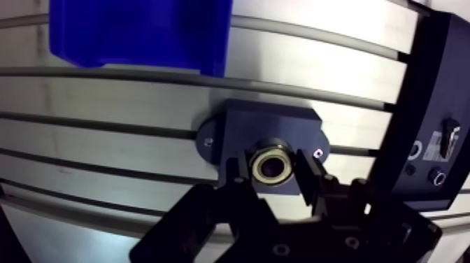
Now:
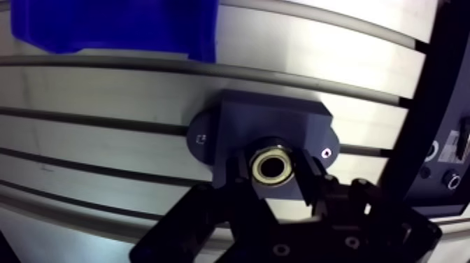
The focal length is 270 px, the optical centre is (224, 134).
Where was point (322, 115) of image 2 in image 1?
[313, 120]
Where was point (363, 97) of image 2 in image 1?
[350, 104]
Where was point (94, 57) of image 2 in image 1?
[113, 70]
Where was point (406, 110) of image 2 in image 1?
[391, 114]
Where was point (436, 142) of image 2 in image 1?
[419, 142]
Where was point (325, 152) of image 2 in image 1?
[317, 153]
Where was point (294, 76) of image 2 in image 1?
[289, 87]
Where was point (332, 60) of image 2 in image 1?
[322, 72]
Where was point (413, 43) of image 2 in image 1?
[396, 54]
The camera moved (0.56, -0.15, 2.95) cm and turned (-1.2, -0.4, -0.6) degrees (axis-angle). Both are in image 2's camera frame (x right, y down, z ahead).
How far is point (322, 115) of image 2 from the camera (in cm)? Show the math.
Same point in image 1: (313, 120)
Lens distortion: too large to triangulate
Depth by eye: about 17.0 cm
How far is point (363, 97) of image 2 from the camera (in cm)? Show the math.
Same point in image 1: (350, 104)
Lens distortion: too large to triangulate
Depth by eye: about 19.2 cm
